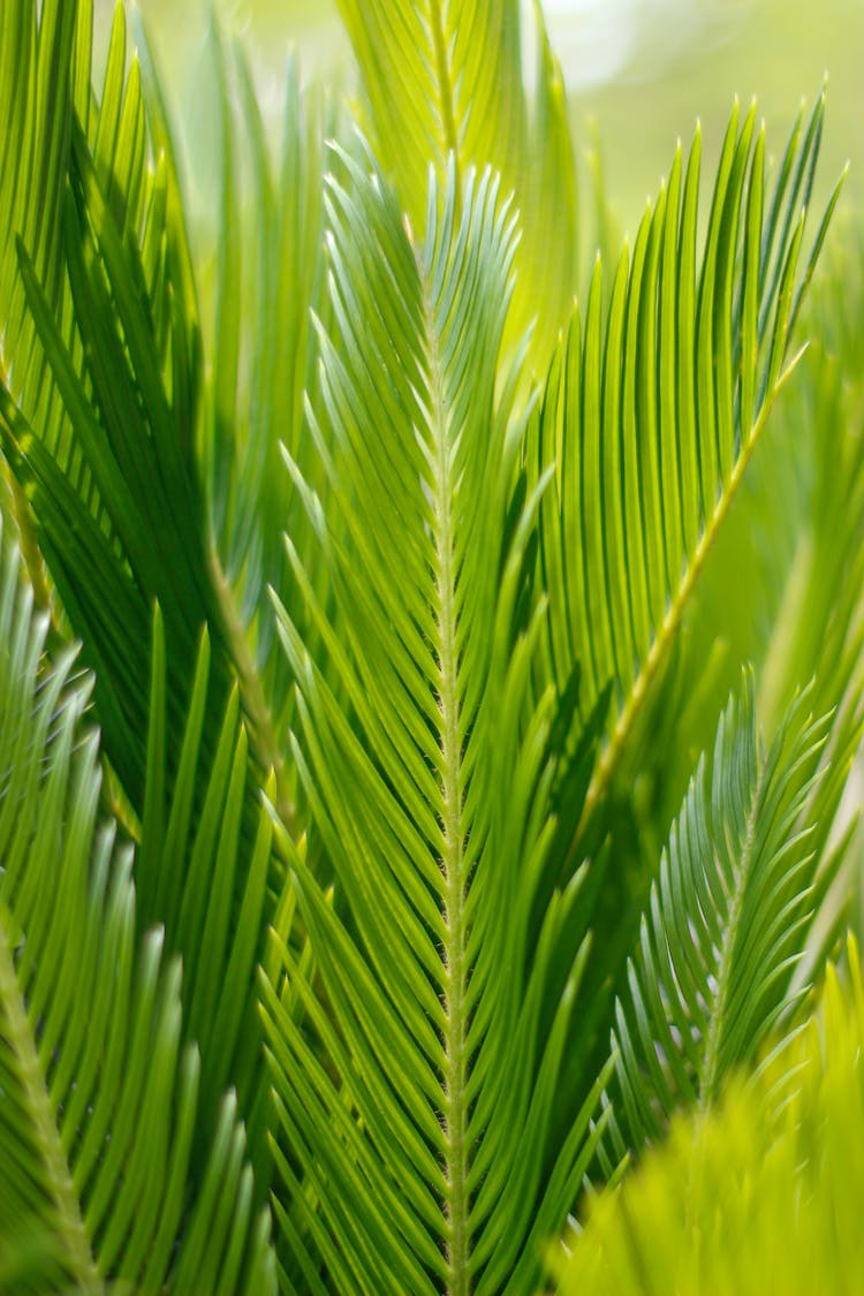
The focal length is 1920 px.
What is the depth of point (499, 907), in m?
0.615
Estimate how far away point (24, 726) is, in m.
0.575
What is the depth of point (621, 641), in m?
0.708
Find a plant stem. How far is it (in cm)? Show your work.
Pixel: (669, 628)
Opposite edges: (565, 869), (802, 351)
Size in the image = √((802 - 565)² + (869 - 351)²) = 570 px
Actual size ≈ 21.0 cm
Distance = focal length · actual size / size in the image = 1920 · 21.0 / 570 = 70.7 cm
